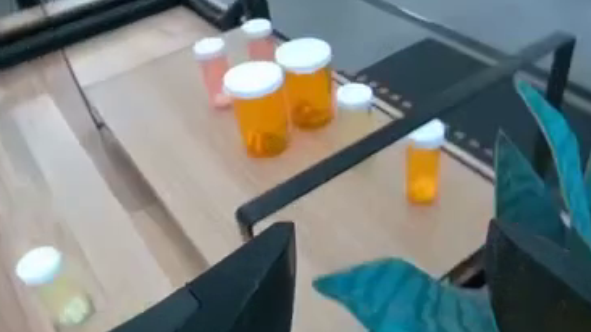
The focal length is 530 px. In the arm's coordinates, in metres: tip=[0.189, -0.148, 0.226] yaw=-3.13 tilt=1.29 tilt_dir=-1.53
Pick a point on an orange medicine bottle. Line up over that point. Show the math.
Orange medicine bottle: at (252, 81)
Spot straight below the gripper: below the picture
Offset right in the picture ≈ -0.089 m
Offset up in the picture ≈ 0.268 m
Picture right, in the arm's axes = (cos(yaw), sin(yaw)) = (cos(-3.13), sin(-3.13)) = (-1.000, -0.012)
Picture up, in the arm's axes = (-sin(yaw), cos(yaw)) = (0.012, -1.000)
Move = offset right * picture right + offset up * picture up = -0.089 * (-1.000, -0.012) + 0.268 * (0.012, -1.000) = (0.092, -0.267) m
Goal = tip + move = (0.189, -0.148) + (0.092, -0.267) = (0.281, -0.415) m
Length of the move = sqrt(0.092^2 + (-0.267)^2) = 0.282 m
Lined up already (within 0.02 m)? 0.282 >= 0.02, so no
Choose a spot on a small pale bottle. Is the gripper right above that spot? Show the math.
Small pale bottle: at (67, 302)
Spot straight below the gripper: below the picture
Offset right in the picture ≈ -0.226 m
Offset up in the picture ≈ 0.155 m
Picture right, in the arm's axes = (cos(yaw), sin(yaw)) = (cos(-3.13), sin(-3.13)) = (-1.000, -0.012)
Picture up, in the arm's axes = (-sin(yaw), cos(yaw)) = (0.012, -1.000)
Move = offset right * picture right + offset up * picture up = -0.226 * (-1.000, -0.012) + 0.155 * (0.012, -1.000) = (0.228, -0.152) m
Goal = tip + move = (0.189, -0.148) + (0.228, -0.152) = (0.417, -0.300) m
Length of the move = sqrt(0.228^2 + (-0.152)^2) = 0.274 m
Lined up (within 0.02 m)? 0.274 >= 0.02, so no
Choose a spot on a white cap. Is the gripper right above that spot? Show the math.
White cap: at (302, 53)
Spot straight below the gripper: below the picture
Offset right in the picture ≈ -0.054 m
Offset up in the picture ≈ 0.307 m
Picture right, in the arm's axes = (cos(yaw), sin(yaw)) = (cos(-3.13), sin(-3.13)) = (-1.000, -0.012)
Picture up, in the arm's axes = (-sin(yaw), cos(yaw)) = (0.012, -1.000)
Move = offset right * picture right + offset up * picture up = -0.054 * (-1.000, -0.012) + 0.307 * (0.012, -1.000) = (0.058, -0.306) m
Goal = tip + move = (0.189, -0.148) + (0.058, -0.306) = (0.247, -0.454) m
Length of the move = sqrt(0.058^2 + (-0.306)^2) = 0.311 m
Lined up (within 0.02 m)? 0.311 >= 0.02, so no
